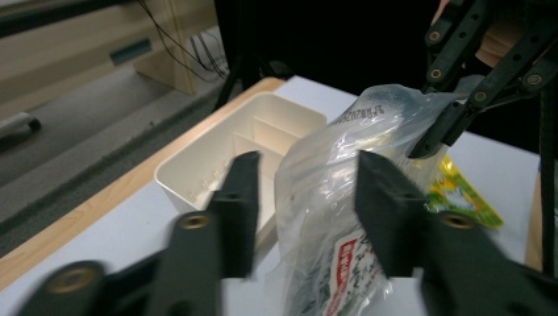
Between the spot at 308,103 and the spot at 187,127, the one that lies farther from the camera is the spot at 187,127.
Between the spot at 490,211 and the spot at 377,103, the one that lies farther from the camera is the spot at 490,211.
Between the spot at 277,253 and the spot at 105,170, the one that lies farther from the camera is the spot at 105,170.
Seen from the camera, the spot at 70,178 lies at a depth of 1273 millimetres.
